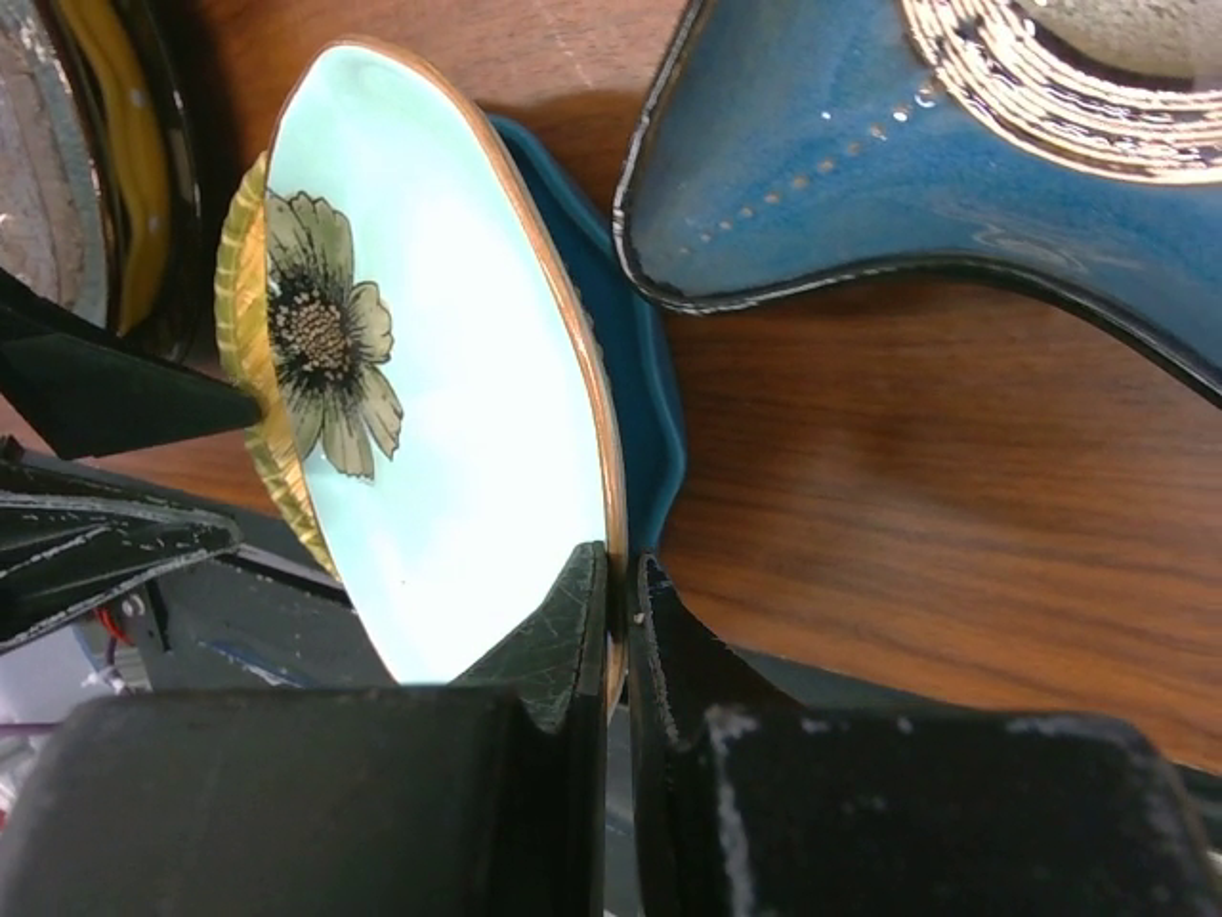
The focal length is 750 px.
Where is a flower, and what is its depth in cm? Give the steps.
Position in the image: (329, 323)
Edge pixels: (313, 197), (348, 474)
Size in the image = √((348 - 313)² + (474 - 197)²) = 279 px
True size ≈ 9.6 cm
Distance = focal length × true size / size in the image = 750 × 9.6 / 279 = 25.8 cm
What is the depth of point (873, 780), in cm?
3.2
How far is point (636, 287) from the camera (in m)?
0.141
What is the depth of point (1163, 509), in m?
0.172
